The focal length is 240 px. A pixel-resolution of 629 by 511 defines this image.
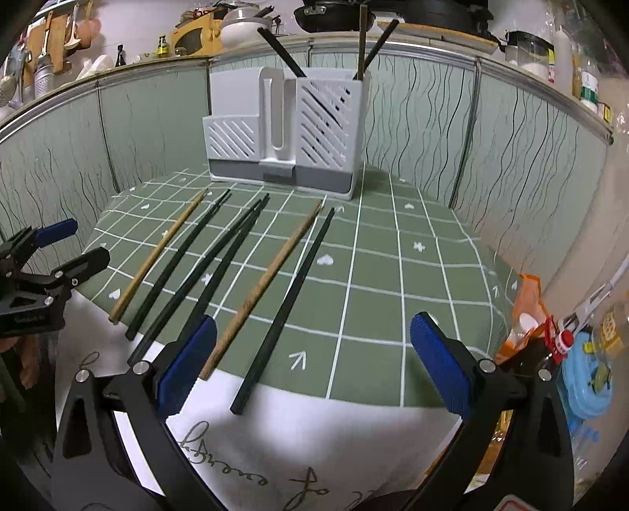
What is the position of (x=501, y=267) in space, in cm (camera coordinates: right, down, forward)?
(24.6, 2.1, 24.2)

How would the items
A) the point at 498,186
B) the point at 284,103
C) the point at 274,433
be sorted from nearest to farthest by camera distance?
the point at 274,433 < the point at 284,103 < the point at 498,186

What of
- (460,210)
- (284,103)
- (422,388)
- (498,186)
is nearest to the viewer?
(422,388)

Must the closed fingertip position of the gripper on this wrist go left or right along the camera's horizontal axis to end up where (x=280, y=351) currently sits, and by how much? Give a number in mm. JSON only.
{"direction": "left", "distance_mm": 23}

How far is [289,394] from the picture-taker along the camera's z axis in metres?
0.132

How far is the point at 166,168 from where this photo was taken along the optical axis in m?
0.735

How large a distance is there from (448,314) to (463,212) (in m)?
0.489

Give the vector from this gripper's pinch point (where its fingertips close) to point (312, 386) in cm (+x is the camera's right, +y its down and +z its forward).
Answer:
(-0.1, 4.9, 0.8)

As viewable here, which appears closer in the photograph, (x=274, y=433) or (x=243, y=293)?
(x=274, y=433)

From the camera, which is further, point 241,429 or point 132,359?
point 132,359

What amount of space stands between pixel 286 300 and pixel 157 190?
335 mm

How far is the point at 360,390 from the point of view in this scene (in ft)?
0.441

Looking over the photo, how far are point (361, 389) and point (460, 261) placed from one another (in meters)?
0.180

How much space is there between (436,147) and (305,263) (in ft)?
1.655

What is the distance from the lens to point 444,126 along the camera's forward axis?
46.6 cm

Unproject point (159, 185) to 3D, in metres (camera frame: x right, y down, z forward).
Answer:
(-0.278, -0.121, 0.364)

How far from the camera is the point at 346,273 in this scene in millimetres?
216

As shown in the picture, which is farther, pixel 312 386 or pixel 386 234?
pixel 386 234

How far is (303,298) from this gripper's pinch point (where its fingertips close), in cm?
6.4

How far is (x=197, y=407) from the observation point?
0.118m

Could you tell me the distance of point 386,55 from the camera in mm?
429

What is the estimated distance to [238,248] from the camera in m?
0.236

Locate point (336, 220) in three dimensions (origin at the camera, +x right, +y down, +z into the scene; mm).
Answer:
(29, -36, 282)

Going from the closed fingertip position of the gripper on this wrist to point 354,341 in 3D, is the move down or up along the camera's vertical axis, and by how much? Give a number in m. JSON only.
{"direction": "down", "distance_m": 0.028}

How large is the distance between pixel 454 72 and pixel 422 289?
0.535 m

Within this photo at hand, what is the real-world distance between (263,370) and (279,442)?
0.170 feet

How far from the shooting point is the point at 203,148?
0.852m
